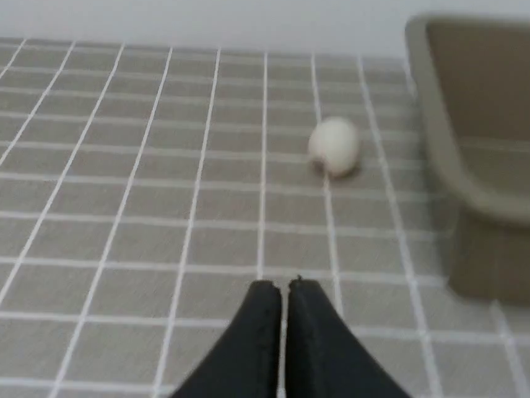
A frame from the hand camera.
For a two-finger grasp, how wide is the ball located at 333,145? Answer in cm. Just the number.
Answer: 4.0
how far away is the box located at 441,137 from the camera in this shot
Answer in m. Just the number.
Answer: 0.308
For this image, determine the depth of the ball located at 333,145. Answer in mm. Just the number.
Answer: 413
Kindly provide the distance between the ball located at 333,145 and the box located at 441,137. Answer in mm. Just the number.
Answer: 116
